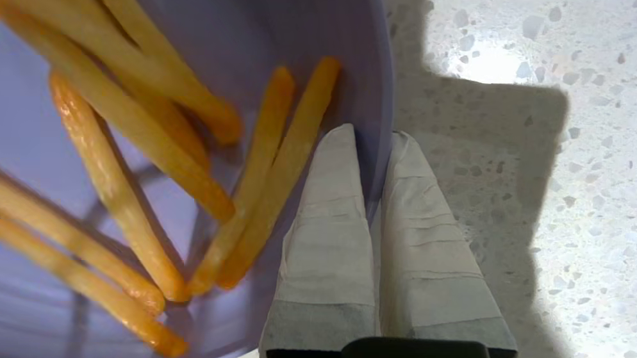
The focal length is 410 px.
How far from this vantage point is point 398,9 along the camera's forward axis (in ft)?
0.37

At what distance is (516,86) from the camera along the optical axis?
0.12 metres

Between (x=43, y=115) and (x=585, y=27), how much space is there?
0.18 meters

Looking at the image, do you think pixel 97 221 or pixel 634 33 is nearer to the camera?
pixel 634 33

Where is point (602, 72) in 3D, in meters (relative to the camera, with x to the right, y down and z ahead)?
(0.080, -0.030, 0.111)

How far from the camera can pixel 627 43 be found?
0.11 m

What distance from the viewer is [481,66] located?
11.6 cm

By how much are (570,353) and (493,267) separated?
5.0 cm

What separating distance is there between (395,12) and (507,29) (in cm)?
3.1

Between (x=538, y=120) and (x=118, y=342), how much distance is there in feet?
0.59

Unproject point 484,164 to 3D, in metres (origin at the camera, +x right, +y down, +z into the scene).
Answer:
(0.053, -0.005, 0.129)

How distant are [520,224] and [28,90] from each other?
7.05 inches

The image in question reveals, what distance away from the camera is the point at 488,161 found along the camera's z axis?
12.8 cm

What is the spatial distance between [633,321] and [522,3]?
0.12 meters

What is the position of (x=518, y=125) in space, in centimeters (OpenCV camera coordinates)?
(6.1, -1.6, 12.1)

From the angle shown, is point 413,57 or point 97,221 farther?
point 97,221

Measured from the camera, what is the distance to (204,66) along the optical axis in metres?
0.14

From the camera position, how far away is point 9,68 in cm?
14.4

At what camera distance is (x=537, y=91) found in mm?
116

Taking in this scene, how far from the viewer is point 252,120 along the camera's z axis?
0.464 ft
